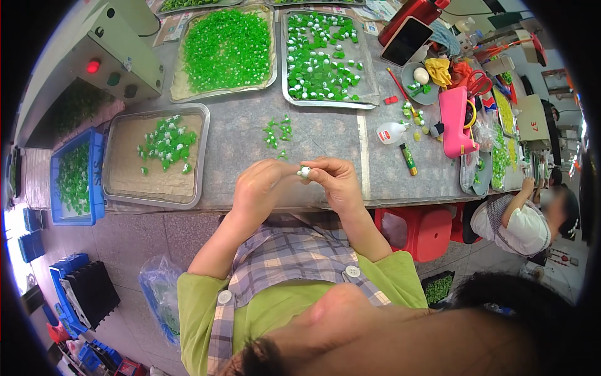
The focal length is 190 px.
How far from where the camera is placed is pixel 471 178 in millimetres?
411

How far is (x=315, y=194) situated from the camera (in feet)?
1.244

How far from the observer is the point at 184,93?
31.4 centimetres

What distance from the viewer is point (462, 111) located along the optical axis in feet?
1.124

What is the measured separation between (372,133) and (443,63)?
0.342m

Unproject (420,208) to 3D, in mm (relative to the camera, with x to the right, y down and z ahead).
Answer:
(552, 54, 756)

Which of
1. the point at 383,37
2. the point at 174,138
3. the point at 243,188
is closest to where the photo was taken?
the point at 243,188

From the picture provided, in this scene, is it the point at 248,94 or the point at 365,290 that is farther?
the point at 248,94

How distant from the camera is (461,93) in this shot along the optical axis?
1.079 feet

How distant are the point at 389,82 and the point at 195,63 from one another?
1.521 ft

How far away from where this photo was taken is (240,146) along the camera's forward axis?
13.80 inches

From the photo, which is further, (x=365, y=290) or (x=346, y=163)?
(x=346, y=163)

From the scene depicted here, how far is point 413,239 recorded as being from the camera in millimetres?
791

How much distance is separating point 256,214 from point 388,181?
305 mm

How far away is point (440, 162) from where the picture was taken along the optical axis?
0.421 metres

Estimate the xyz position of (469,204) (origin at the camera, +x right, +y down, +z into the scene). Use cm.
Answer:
(95.4, 4.3, 76.7)

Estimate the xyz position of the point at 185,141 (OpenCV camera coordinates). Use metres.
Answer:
(-0.225, -0.110, 0.320)

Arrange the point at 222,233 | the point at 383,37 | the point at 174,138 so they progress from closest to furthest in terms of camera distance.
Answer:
the point at 222,233 → the point at 174,138 → the point at 383,37

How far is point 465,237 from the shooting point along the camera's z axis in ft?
2.669

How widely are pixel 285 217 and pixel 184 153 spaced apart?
11.70 inches

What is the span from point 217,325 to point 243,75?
0.435 metres

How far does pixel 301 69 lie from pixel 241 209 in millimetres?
299
